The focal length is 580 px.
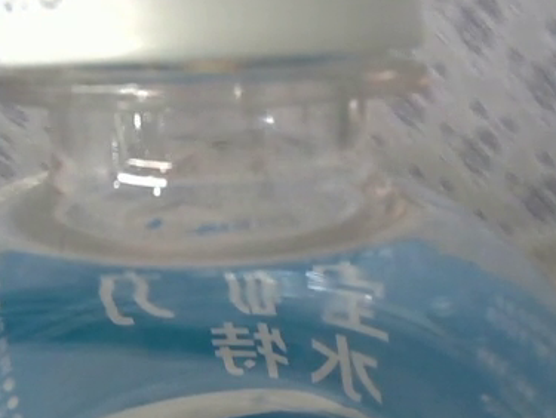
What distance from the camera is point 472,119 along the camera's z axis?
1.801 ft

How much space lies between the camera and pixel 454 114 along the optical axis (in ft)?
1.800

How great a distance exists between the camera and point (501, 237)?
0.626 meters

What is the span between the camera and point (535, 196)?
596 mm

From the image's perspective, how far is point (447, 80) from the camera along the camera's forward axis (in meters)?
0.528

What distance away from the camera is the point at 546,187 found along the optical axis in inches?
23.10

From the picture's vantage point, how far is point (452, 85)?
20.85 inches

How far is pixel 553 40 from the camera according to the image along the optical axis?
0.495 m
